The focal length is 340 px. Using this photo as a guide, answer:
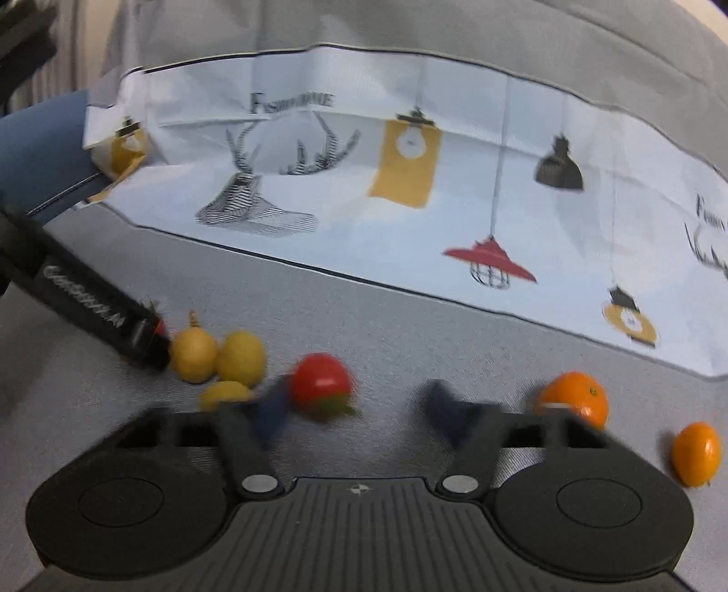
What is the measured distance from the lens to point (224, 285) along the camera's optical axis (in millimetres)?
222

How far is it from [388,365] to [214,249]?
17.2 centimetres

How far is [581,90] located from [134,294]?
18.88 inches

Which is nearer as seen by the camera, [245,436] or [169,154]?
[245,436]

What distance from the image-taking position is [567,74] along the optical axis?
10.56 inches

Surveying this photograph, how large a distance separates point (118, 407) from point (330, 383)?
0.115 meters

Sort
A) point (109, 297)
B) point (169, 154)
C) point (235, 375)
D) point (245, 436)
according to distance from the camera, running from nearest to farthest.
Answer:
point (245, 436), point (109, 297), point (235, 375), point (169, 154)

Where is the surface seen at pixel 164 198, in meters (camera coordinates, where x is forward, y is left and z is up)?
(0.318, 0.217, 0.117)

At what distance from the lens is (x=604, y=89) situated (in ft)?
0.859

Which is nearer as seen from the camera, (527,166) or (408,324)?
(408,324)

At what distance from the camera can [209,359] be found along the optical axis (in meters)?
0.156

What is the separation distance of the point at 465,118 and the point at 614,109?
19.3 cm

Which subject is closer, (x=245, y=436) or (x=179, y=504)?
(x=179, y=504)

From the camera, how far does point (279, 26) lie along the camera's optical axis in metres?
0.304

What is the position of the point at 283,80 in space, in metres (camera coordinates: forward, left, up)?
(0.336, 0.093, 0.267)

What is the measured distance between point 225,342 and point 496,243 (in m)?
0.240

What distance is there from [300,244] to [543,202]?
24.7 centimetres

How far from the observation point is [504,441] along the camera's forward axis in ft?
0.238

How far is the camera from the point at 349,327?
199 mm

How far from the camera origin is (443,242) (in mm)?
281

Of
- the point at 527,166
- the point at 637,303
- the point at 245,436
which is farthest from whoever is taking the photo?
the point at 527,166

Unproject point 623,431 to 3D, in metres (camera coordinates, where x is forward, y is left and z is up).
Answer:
(0.144, -0.151, -0.073)

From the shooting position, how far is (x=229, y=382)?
0.484ft
